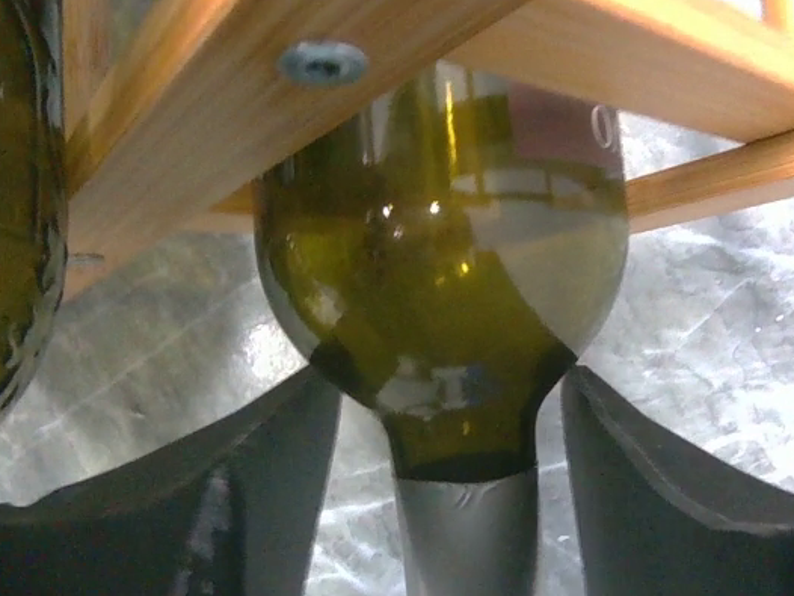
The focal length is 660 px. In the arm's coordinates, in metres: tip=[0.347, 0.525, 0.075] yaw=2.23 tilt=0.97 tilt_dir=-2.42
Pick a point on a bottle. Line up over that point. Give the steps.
Bottle: pixel (444, 224)
Spot straight below the gripper: (447, 379)
Offset right in the image ≈ 0.006 m
Offset up in the image ≈ 0.024 m
Image right, in the arm's axes = (cos(yaw), sin(yaw)) = (cos(2.23), sin(2.23)) = (-0.612, 0.790)
Image up, in the arm's axes = (-sin(yaw), cos(yaw)) = (-0.790, -0.612)
Move = offset right * image right + offset up * image up = 0.006 * (-0.612, 0.790) + 0.024 * (-0.790, -0.612) = (-0.023, -0.010) m
Target = tip + move = (0.347, 0.525) + (-0.023, -0.010) = (0.324, 0.515) m
Length of the move = sqrt((-0.023)^2 + (-0.010)^2) = 0.025 m
Lined up already (within 0.02 m)? 0.025 >= 0.02, so no
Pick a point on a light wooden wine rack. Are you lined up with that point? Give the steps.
Light wooden wine rack: pixel (560, 12)
Spot straight below the gripper: (447, 379)
Offset right in the image ≈ 0.024 m
Offset up in the image ≈ 0.039 m
Image right, in the arm's axes = (cos(yaw), sin(yaw)) = (cos(2.23), sin(2.23)) = (-0.612, 0.790)
Image up, in the arm's axes = (-sin(yaw), cos(yaw)) = (-0.790, -0.612)
Move = offset right * image right + offset up * image up = 0.024 * (-0.612, 0.790) + 0.039 * (-0.790, -0.612) = (-0.045, -0.005) m
Target = tip + move = (0.347, 0.525) + (-0.045, -0.005) = (0.302, 0.520) m
Length of the move = sqrt((-0.045)^2 + (-0.005)^2) = 0.045 m
Lined up (within 0.02 m)? 0.045 >= 0.02, so no
